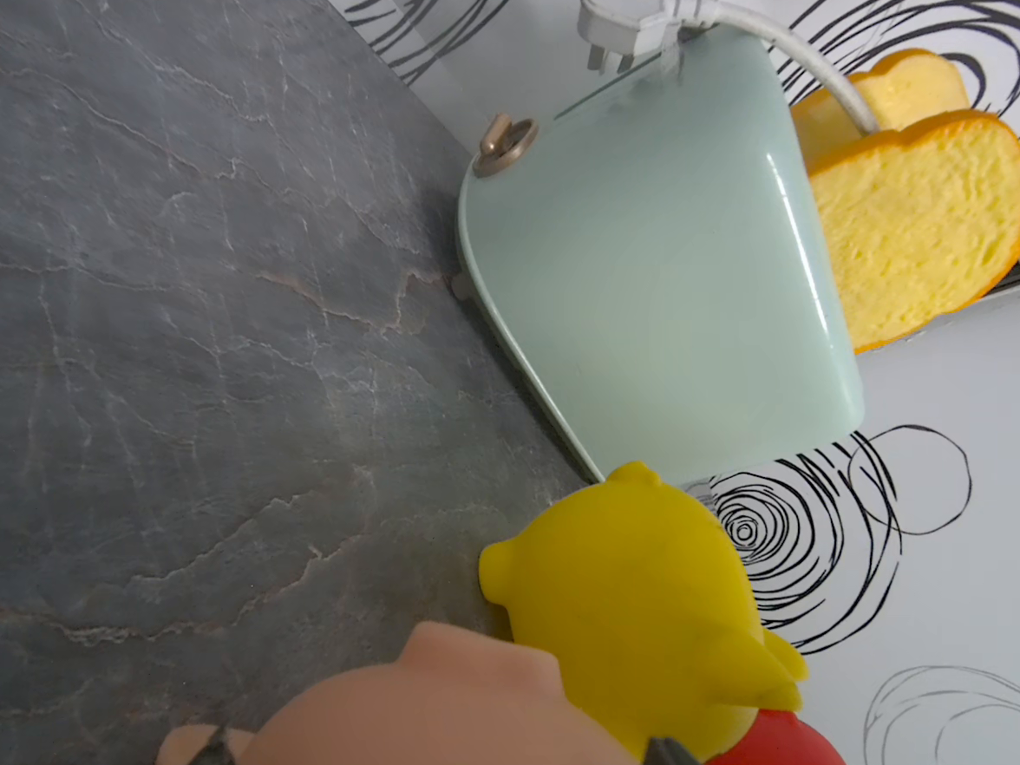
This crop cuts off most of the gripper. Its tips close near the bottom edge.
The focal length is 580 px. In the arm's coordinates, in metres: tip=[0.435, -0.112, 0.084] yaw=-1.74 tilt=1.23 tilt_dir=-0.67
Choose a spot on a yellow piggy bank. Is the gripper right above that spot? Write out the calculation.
Yellow piggy bank: pixel (618, 585)
Spot straight below the gripper: (421, 759)
Gap right in the picture: about 0.133 m
Gap up in the picture: about 0.057 m
Picture right, in the arm's axes = (cos(yaw), sin(yaw)) = (cos(-1.74), sin(-1.74)) = (-0.168, -0.986)
Picture up, in the arm's axes = (-sin(yaw), cos(yaw)) = (0.986, -0.168)
Move = gap right * picture right + gap up * picture up = 0.133 * (-0.168, -0.986) + 0.057 * (0.986, -0.168) = (0.034, -0.141) m
Goal = tip + move = (0.435, -0.112) + (0.034, -0.141) = (0.469, -0.253) m
Length of the move = sqrt(0.034^2 + (-0.141)^2) = 0.145 m
Lined up (within 0.02 m)? 0.145 >= 0.02, so no
